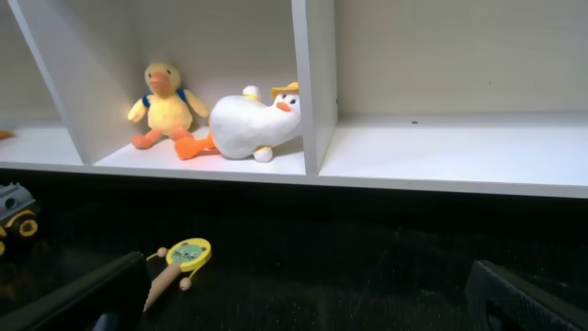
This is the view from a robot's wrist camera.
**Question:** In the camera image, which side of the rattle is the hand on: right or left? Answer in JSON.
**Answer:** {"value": "right"}

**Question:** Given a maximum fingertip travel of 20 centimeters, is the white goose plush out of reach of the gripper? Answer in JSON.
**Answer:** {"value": true}

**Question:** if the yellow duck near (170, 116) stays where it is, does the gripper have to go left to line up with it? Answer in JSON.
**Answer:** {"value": true}

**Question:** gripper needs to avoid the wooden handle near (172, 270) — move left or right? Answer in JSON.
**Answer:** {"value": "right"}

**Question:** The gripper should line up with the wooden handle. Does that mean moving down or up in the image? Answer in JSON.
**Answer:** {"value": "down"}

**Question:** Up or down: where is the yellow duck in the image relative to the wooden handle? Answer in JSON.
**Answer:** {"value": "up"}

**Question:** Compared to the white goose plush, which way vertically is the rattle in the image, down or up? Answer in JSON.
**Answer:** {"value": "down"}

